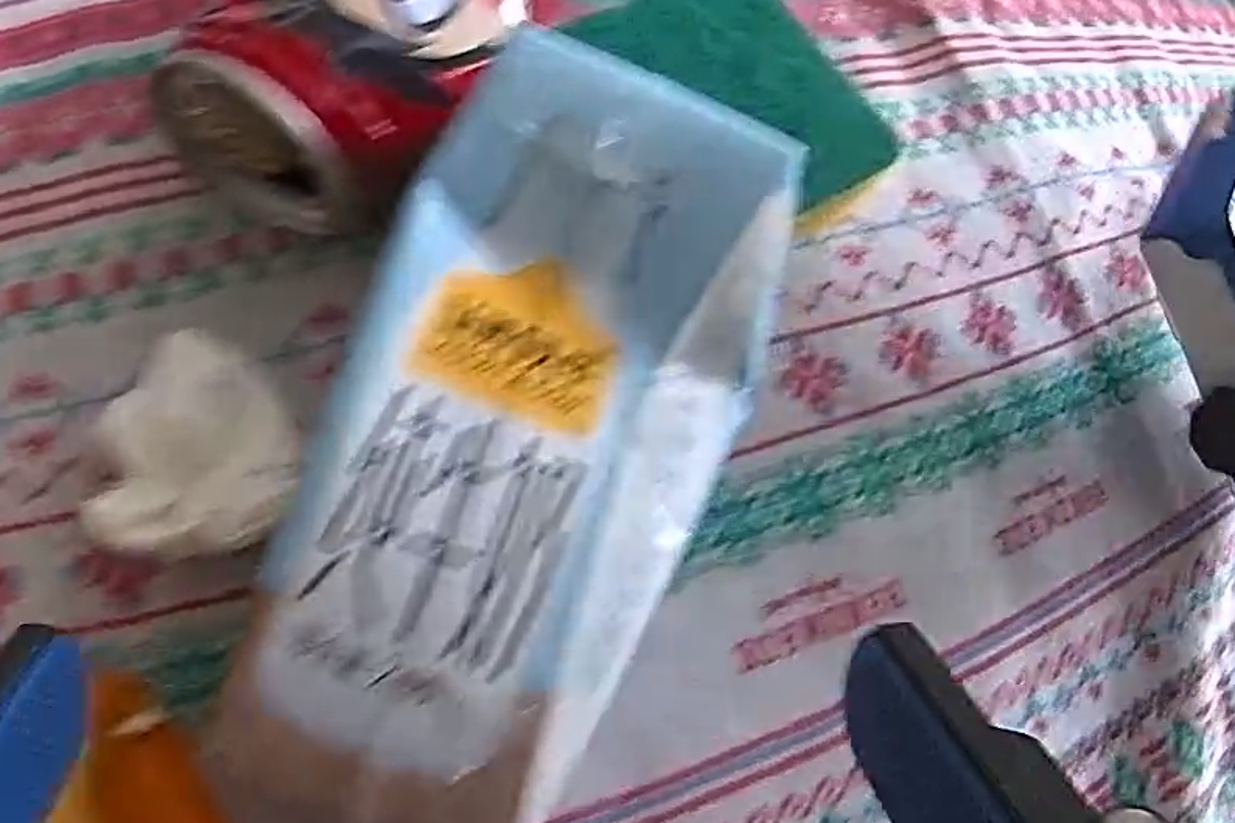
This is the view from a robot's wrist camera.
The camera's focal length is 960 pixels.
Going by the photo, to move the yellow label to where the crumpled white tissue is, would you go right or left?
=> left
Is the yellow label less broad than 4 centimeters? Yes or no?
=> yes
